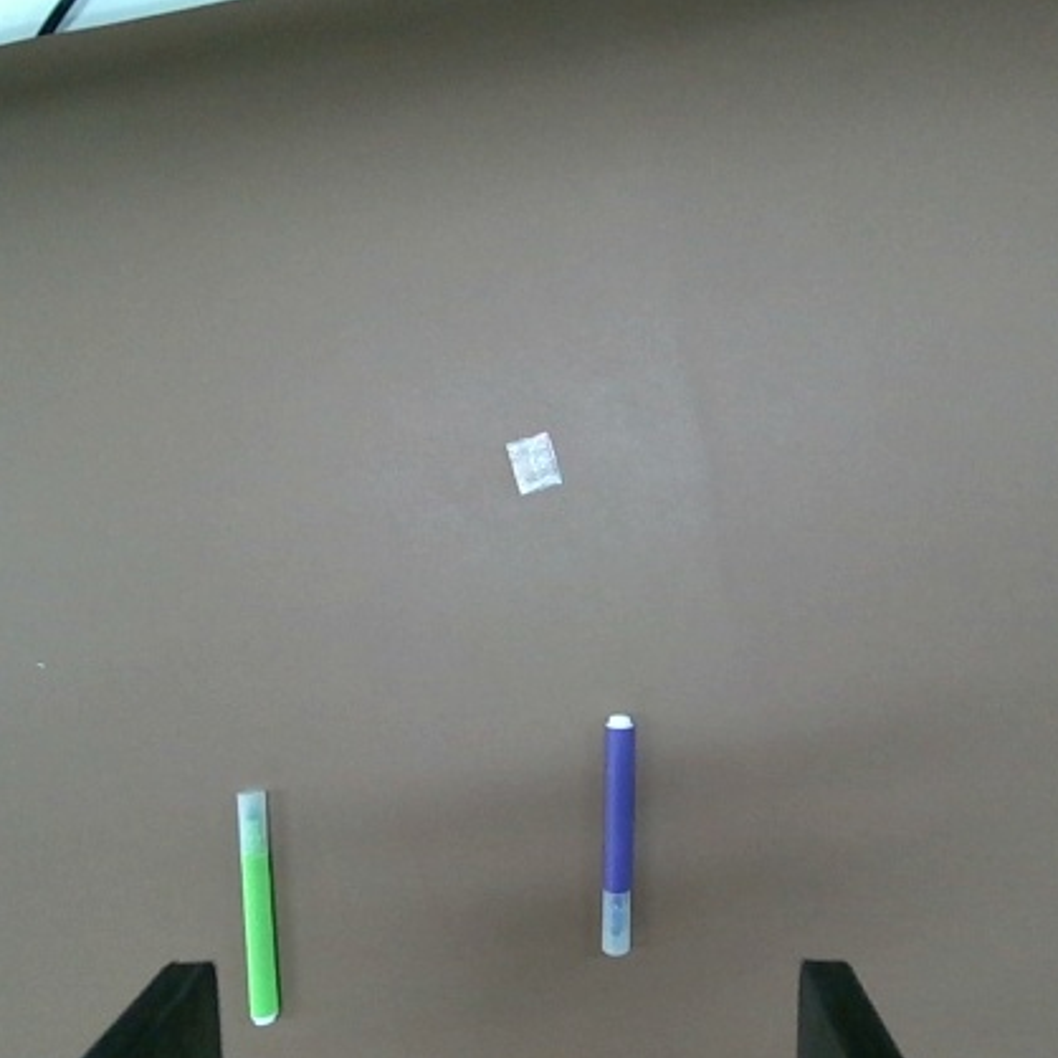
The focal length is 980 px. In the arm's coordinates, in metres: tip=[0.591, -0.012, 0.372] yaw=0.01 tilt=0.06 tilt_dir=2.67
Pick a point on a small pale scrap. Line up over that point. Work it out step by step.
Small pale scrap: at (532, 456)
Where the gripper would land: (591, 683)
Offset right in the image ≈ -0.031 m
Offset up in the image ≈ 0.125 m
Image right, in the arm's axes = (cos(yaw), sin(yaw)) = (cos(0.01), sin(0.01)) = (1.000, 0.010)
Image up, in the arm's axes = (-sin(yaw), cos(yaw)) = (-0.010, 1.000)
Move = offset right · image right + offset up · image up = -0.031 · (1.000, 0.010) + 0.125 · (-0.010, 1.000) = (-0.032, 0.125) m
New position = tip + move = (0.591, -0.012) + (-0.032, 0.125) = (0.559, 0.113) m
Distance to move = √((-0.032)² + 0.125²) = 0.129 m
Lined up to begin with (within 0.02 m)? 0.129 ≥ 0.02, so no
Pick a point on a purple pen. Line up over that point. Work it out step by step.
Purple pen: at (618, 735)
Where the gripper would land: (591, 683)
Offset right in the image ≈ 0.015 m
Offset up in the image ≈ -0.027 m
Image right, in the arm's axes = (cos(yaw), sin(yaw)) = (cos(0.01), sin(0.01)) = (1.000, 0.010)
Image up, in the arm's axes = (-sin(yaw), cos(yaw)) = (-0.010, 1.000)
Move = offset right · image right + offset up · image up = 0.015 · (1.000, 0.010) + (-0.027) · (-0.010, 1.000) = (0.015, -0.027) m
New position = tip + move = (0.591, -0.012) + (0.015, -0.027) = (0.606, -0.039) m
Distance to move = √(0.015² + (-0.027)²) = 0.031 m
Lined up to begin with (within 0.02 m)? 0.031 ≥ 0.02, so no
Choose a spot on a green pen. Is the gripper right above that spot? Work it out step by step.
Green pen: at (251, 803)
Where the gripper would land: (591, 683)
Offset right in the image ≈ -0.194 m
Offset up in the image ≈ -0.065 m
Image right, in the arm's axes = (cos(yaw), sin(yaw)) = (cos(0.01), sin(0.01)) = (1.000, 0.010)
Image up, in the arm's axes = (-sin(yaw), cos(yaw)) = (-0.010, 1.000)
Move = offset right · image right + offset up · image up = -0.194 · (1.000, 0.010) + (-0.065) · (-0.010, 1.000) = (-0.193, -0.067) m
New position = tip + move = (0.591, -0.012) + (-0.193, -0.067) = (0.398, -0.079) m
Distance to move = √((-0.193)² + (-0.067)²) = 0.204 m
Lined up (within 0.02 m)? 0.204 ≥ 0.02, so no
